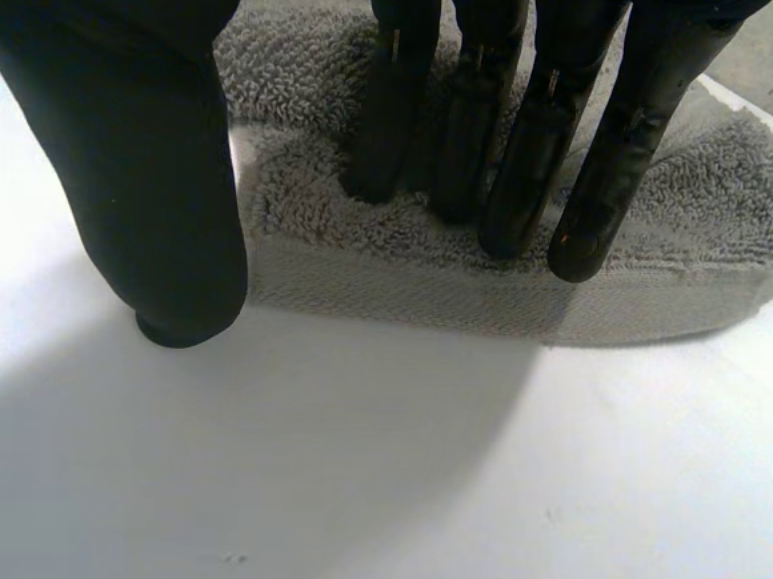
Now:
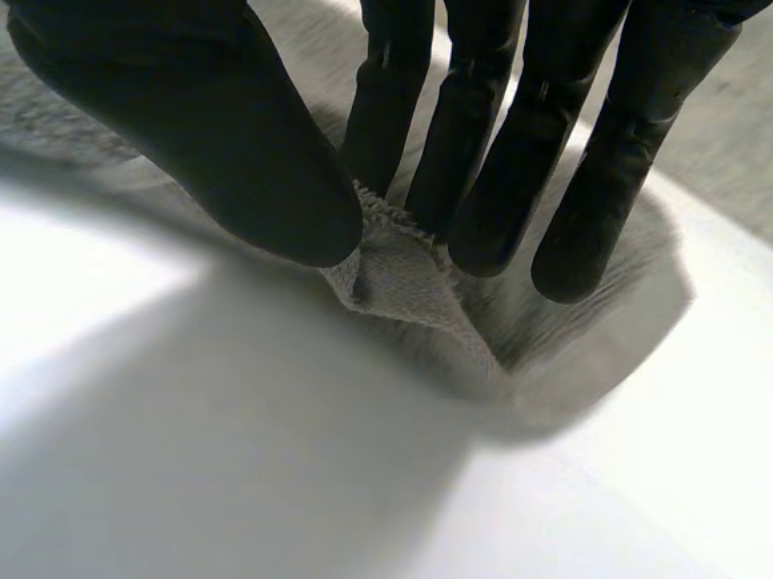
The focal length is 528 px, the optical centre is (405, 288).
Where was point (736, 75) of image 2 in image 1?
out of view
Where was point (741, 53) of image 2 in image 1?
out of view
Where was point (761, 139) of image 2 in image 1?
out of view
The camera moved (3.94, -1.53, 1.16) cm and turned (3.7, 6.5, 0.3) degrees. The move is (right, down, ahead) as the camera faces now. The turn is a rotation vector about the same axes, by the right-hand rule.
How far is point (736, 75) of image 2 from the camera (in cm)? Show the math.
In image 1: out of view, so can't triangulate
Estimated depth ≈ 55.2 cm
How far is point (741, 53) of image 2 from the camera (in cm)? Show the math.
In image 1: out of view, so can't triangulate
Estimated depth ≈ 54.3 cm
